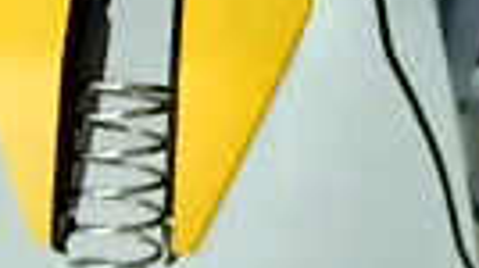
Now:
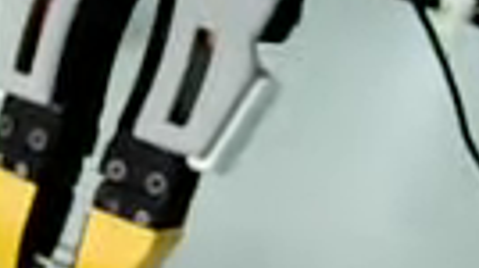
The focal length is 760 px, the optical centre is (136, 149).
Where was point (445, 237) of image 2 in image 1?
[338, 232]
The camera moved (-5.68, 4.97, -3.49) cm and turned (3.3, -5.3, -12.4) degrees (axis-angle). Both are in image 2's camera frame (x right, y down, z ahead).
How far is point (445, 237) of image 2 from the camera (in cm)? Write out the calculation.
Match in image 1: (338, 232)
Lens distortion: too large to triangulate
Estimated depth ≈ 48.5 cm
